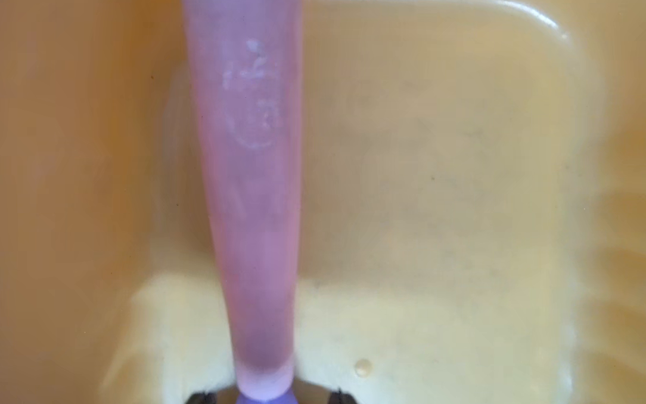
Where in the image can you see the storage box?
(642, 35)

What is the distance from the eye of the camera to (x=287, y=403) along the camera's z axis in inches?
4.86

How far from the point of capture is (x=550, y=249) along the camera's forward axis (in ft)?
0.434

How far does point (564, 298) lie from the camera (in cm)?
13.5

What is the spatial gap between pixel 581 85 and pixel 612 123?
12mm

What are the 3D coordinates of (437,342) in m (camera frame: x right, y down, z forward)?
(0.034, 0.041, 0.132)

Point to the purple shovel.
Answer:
(244, 177)

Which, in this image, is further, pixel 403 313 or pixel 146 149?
pixel 403 313

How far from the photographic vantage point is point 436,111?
0.120 meters

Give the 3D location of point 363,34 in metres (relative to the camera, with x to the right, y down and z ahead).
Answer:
(0.011, -0.044, 0.114)

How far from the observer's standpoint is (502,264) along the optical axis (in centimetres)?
13.1

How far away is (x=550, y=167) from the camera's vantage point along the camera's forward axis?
0.126 m

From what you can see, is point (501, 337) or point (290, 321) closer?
point (290, 321)

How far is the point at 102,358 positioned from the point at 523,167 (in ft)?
0.430

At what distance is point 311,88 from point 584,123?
0.077 m

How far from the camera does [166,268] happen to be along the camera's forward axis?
0.117 meters

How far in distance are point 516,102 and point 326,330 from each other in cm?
8.4

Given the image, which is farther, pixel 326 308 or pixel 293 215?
pixel 326 308

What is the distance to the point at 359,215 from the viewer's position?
12.3 centimetres
